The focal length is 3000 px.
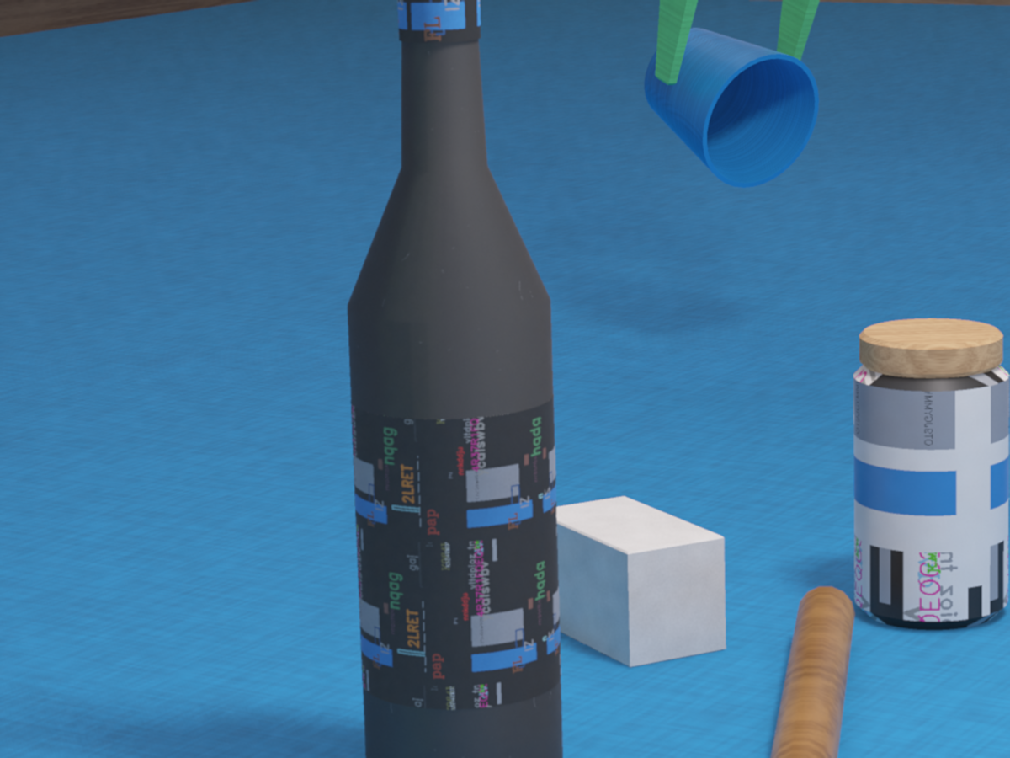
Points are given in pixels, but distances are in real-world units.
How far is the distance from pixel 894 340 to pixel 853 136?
1.699m

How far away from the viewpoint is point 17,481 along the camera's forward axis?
1.655 metres

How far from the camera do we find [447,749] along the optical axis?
1.114 m

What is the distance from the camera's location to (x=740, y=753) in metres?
1.174

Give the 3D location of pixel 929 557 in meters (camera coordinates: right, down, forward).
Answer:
(0.186, 0.078, 1.315)

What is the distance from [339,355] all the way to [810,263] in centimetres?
45.6

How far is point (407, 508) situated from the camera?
1.099m

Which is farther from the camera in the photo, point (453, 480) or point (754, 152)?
point (754, 152)

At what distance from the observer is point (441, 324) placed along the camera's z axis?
1.081m

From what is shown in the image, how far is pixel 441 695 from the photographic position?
111.0 cm

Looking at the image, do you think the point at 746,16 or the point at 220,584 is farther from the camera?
the point at 746,16

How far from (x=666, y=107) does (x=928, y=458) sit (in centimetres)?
58.5

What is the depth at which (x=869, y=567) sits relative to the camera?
1333 mm

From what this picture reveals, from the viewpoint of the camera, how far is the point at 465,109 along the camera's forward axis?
3.577ft

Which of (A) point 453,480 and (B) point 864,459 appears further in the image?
(B) point 864,459

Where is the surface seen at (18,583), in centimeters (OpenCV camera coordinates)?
(-23.5, 9.9, 144.9)

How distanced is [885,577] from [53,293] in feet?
3.449

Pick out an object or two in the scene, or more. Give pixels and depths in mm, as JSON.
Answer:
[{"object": "box", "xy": [640, 582], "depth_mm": 1281}, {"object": "cup", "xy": [746, 111], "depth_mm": 1884}]
